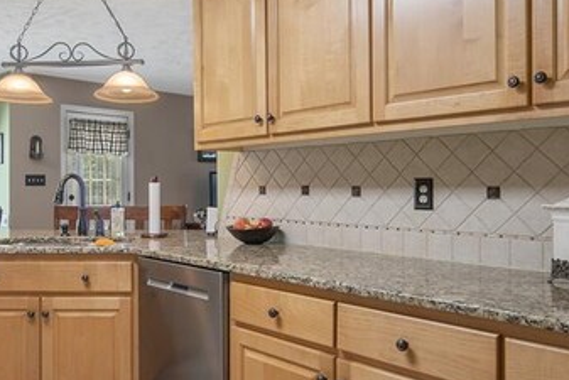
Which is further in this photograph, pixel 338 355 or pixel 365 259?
pixel 365 259

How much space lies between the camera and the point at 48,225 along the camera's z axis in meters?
5.95

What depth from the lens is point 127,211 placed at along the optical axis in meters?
3.78

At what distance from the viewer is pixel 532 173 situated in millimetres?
1773

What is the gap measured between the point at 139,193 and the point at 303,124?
519 cm

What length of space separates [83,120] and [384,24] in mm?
5252

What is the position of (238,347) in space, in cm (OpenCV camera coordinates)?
(-16, 55, 183)

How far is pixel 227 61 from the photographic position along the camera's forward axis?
2.33 metres

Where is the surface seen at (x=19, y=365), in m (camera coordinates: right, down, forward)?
(-1.19, 0.79, 2.29)

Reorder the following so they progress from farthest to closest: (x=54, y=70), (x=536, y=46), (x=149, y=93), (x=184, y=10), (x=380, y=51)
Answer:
(x=54, y=70) → (x=184, y=10) → (x=149, y=93) → (x=380, y=51) → (x=536, y=46)

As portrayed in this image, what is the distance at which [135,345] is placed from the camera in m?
2.28

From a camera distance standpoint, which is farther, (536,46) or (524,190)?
(524,190)

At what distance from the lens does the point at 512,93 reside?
150 cm

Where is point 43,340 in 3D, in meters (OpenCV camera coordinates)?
(-1.08, 0.67, 2.28)

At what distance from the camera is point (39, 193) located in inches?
229

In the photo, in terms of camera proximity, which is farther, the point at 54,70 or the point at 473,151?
the point at 54,70

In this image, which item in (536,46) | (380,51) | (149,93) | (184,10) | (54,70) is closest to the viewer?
(536,46)

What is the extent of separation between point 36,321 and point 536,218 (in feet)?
6.72

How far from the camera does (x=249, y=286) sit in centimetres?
179

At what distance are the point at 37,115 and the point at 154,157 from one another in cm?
163

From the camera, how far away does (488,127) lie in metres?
1.75

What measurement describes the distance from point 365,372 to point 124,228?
1.96 m

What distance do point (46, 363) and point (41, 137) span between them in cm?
414
